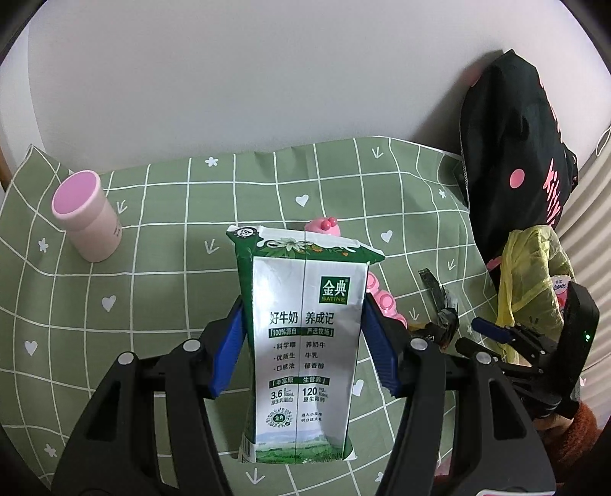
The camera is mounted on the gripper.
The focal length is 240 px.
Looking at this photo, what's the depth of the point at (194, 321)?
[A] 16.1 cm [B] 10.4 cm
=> A
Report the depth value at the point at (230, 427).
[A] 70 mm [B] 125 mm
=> B
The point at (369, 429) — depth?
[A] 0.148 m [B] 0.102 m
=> A
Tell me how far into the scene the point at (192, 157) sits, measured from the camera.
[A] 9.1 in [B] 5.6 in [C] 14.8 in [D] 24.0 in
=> A
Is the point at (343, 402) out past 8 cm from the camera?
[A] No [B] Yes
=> B
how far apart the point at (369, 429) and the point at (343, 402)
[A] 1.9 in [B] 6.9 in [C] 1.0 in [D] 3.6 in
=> D
